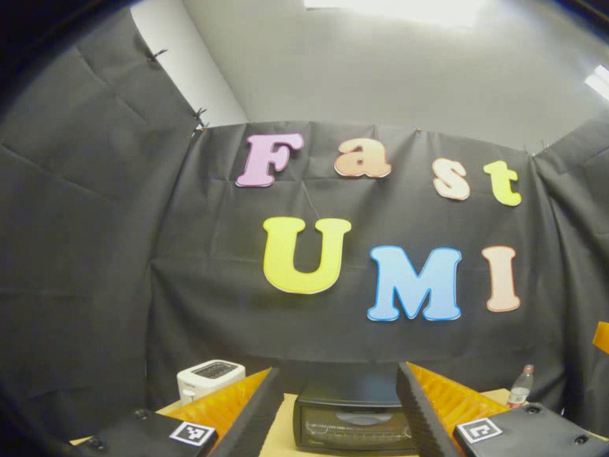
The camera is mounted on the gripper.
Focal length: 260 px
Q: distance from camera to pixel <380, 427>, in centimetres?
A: Approximately 36 cm
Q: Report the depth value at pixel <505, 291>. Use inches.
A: Approximately 31 in
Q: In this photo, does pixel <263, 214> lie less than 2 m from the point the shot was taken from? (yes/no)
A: Yes
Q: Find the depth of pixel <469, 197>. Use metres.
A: Approximately 0.98 m
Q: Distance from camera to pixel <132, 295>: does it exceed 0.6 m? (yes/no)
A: Yes
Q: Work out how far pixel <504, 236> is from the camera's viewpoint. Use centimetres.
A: Approximately 89 cm
